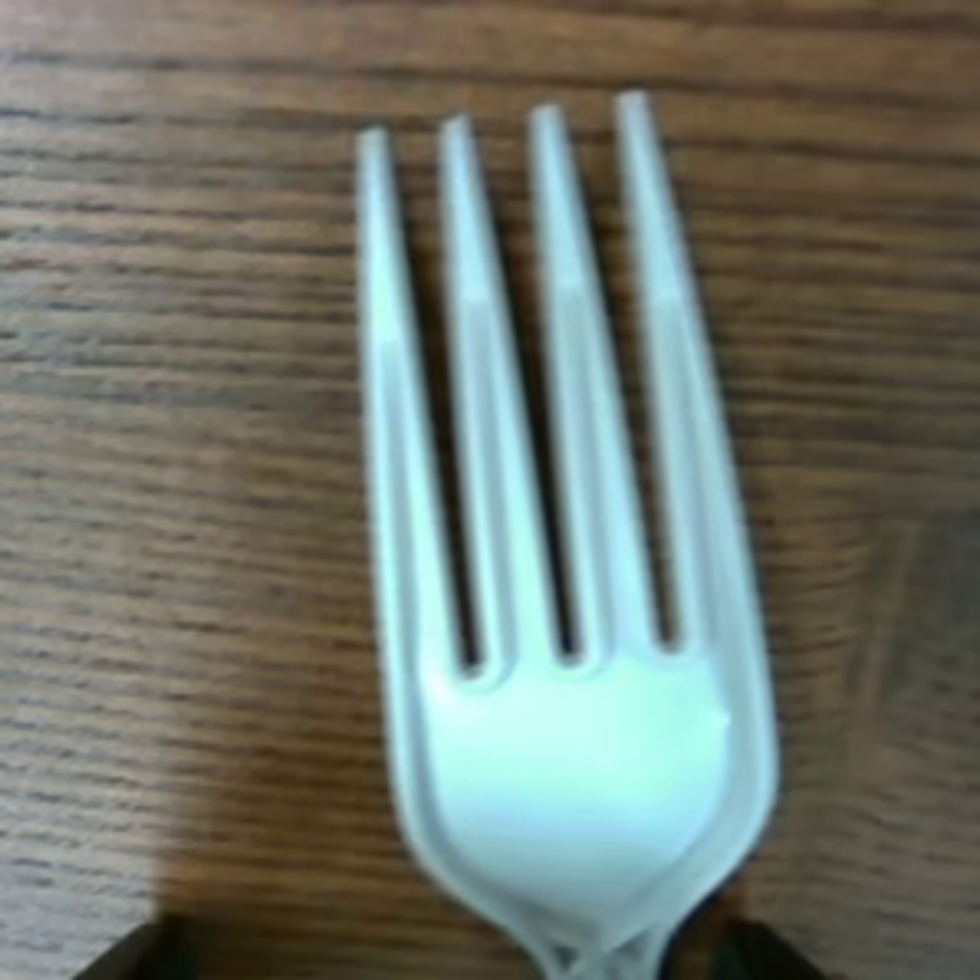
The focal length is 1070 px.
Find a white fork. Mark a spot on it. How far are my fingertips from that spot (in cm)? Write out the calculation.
Where the fingertips would meet: pixel (451, 972), depth ≈ 9.5 cm
White fork: pixel (580, 758), depth ≈ 8.6 cm
Ahead = object depth − fingertip depth = 8.6 − 9.5 = -0.9 cm
Right of the fingertips ≈ 1.1 cm
Down from the fingertips ≈ -2.1 cm
Total distance = √(ahead² + right² + down²) = √((-0.9)² + 1.1² + (-2.1)²) = 2.5 cm
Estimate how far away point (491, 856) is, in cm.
8.8
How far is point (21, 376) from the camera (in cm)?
8.2
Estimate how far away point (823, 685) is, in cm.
8.9
